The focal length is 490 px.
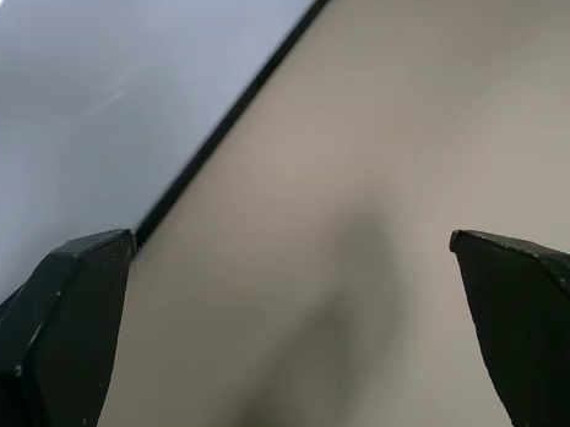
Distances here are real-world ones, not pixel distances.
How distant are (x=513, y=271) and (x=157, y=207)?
85mm

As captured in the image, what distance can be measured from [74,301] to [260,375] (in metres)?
0.062

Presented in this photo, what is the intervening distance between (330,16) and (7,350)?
151 millimetres

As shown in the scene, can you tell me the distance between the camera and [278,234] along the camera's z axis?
140 millimetres

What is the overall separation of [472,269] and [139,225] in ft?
0.261

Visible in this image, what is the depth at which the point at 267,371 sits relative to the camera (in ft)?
0.397

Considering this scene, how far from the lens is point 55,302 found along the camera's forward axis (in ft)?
0.213

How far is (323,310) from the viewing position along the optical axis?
132mm

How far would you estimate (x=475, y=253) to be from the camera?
0.100 m

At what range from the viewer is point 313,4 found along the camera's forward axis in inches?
6.74

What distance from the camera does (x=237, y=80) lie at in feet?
0.491

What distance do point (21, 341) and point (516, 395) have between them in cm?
7.8

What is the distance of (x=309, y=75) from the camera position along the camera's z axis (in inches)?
6.40

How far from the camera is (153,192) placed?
0.427ft

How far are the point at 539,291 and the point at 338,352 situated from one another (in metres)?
0.064

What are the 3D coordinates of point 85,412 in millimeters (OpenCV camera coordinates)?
(-31, 31, 73)

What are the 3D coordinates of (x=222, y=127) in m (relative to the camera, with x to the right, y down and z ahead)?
(-0.019, -0.025, 0.142)

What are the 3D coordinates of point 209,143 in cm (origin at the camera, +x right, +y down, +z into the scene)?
(-2.2, -2.0, 13.9)
